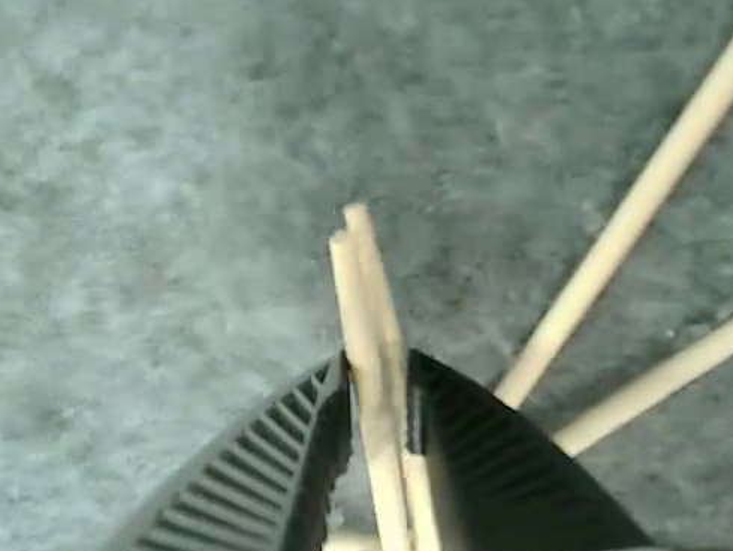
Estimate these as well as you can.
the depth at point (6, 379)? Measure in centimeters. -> About 14.4 centimeters
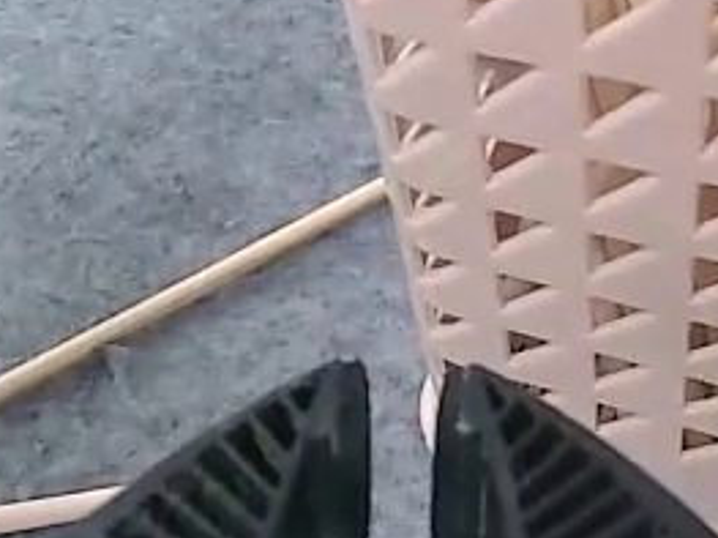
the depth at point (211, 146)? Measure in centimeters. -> About 33.1 centimeters
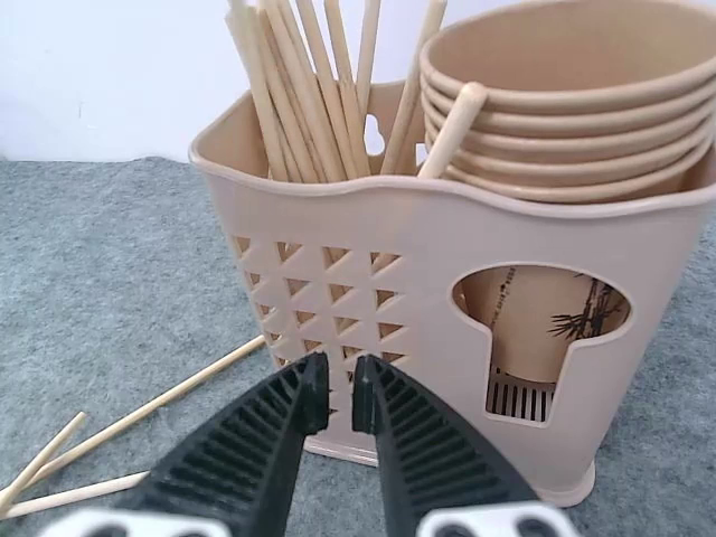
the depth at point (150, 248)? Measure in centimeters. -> About 39.4 centimeters
